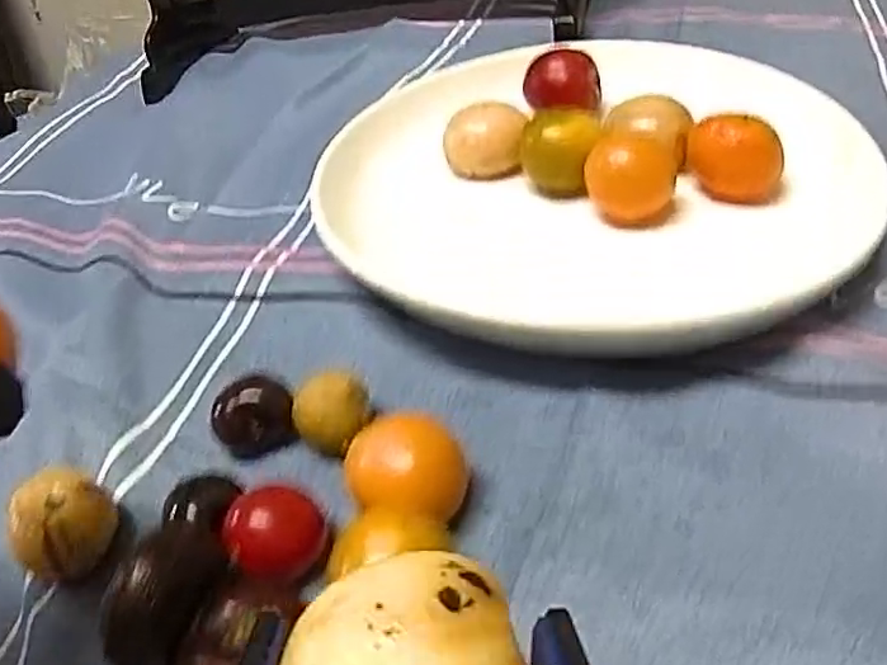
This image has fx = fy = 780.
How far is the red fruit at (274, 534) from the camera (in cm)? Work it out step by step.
True size ≈ 2.8 cm
Edge pixels: (274, 485), (274, 579)
Apparent size = 579 − 485 = 94 px
Depth = focal length × true size ÷ apparent size = 780 × 2.8 ÷ 94 = 23.2 cm
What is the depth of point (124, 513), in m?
0.27
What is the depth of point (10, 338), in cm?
17.5
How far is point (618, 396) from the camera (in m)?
0.26
